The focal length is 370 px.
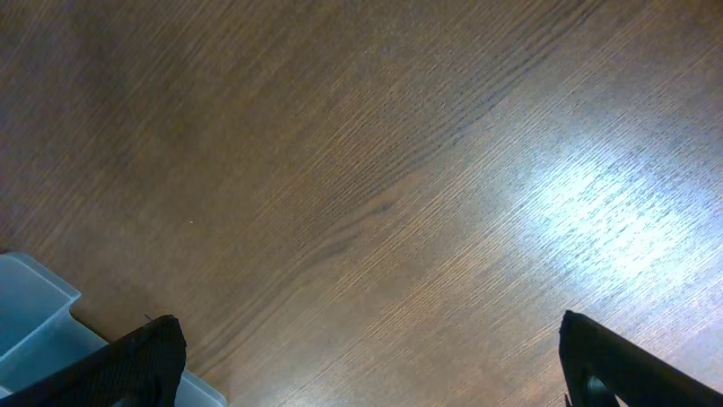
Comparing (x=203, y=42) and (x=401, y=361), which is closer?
(x=203, y=42)

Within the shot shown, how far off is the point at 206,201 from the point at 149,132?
67 mm

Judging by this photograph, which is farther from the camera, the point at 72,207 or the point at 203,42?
the point at 72,207

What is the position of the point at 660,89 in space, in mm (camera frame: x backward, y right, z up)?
(-276, 230, 85)

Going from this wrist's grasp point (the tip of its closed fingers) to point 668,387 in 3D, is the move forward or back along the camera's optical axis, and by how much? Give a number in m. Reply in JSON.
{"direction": "back", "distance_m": 0.033}

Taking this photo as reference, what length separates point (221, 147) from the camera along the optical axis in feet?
0.938

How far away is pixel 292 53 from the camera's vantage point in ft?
0.881

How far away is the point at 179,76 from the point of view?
0.893 ft

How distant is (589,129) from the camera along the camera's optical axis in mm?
283

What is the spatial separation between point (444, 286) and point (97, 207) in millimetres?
297

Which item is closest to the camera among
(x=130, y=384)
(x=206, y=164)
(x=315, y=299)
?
(x=130, y=384)

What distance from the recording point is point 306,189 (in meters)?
0.295

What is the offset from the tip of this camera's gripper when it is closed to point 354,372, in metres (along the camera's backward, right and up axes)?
(-0.245, -0.004, -0.123)

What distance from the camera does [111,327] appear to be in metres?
0.327

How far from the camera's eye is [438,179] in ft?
0.961

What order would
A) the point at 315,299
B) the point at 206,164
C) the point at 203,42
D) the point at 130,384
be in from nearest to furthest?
the point at 130,384 < the point at 203,42 < the point at 206,164 < the point at 315,299

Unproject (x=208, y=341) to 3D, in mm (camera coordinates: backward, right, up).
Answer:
(-331, -136, -127)

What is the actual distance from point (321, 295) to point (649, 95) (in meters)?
0.304

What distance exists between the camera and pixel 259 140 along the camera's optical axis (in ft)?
0.934

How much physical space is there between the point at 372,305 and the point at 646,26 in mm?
300

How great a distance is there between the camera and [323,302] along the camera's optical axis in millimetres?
321

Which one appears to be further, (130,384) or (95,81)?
(95,81)

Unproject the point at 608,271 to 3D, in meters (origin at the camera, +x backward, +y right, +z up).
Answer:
(-0.314, 0.216, -0.060)

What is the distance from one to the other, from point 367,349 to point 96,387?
29.1 cm

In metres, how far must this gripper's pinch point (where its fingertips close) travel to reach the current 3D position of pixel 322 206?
0.208

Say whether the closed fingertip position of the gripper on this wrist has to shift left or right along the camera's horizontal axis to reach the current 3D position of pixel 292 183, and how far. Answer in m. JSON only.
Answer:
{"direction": "left", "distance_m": 0.053}

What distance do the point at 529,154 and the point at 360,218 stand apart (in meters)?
0.143
